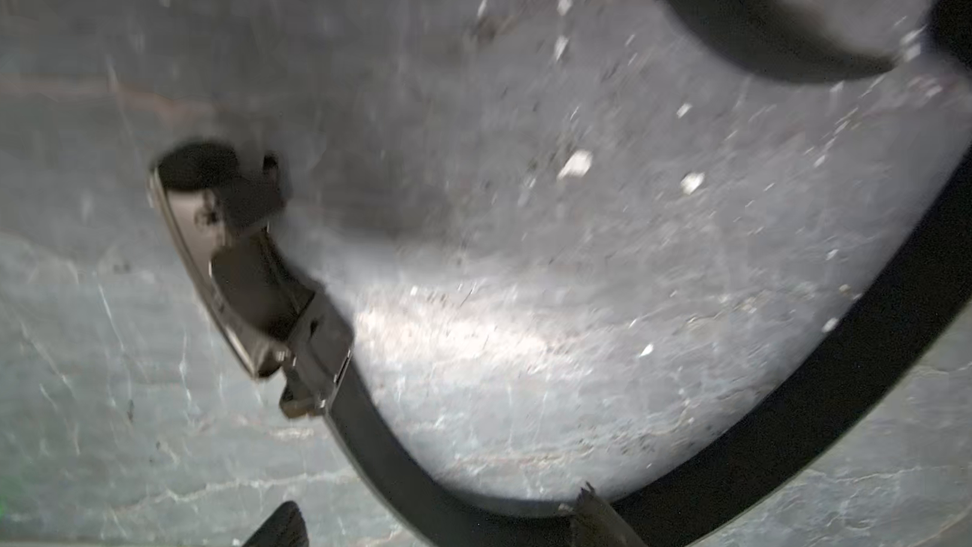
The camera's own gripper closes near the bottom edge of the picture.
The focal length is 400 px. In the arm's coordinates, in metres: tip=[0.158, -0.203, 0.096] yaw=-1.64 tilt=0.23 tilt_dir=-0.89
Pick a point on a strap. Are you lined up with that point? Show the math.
Strap: pixel (798, 393)
Going straight down, the gripper lands at: (406, 366)
Error right in the image ≈ 0.195 m
Error up in the image ≈ -0.025 m
Image right, in the arm's axes = (cos(yaw), sin(yaw)) = (cos(-1.64), sin(-1.64)) = (-0.069, -0.998)
Image up, in the arm's axes = (-sin(yaw), cos(yaw)) = (0.998, -0.069)
Move = error right × image right + error up × image up = 0.195 × (-0.069, -0.998) + (-0.025) × (0.998, -0.069) = (-0.038, -0.193) m
Goal = tip + move = (0.158, -0.203) + (-0.038, -0.193) = (0.120, -0.396) m
Length of the move = √((-0.038)² + (-0.193)²) = 0.197 m
Lined up (within 0.02 m)? 0.197 ≥ 0.02, so no
